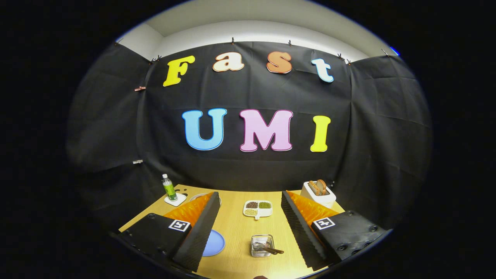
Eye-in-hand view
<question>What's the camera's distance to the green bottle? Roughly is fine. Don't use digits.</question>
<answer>sixty centimetres</answer>
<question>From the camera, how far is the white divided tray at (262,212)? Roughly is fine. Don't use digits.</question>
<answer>fifty-seven centimetres</answer>
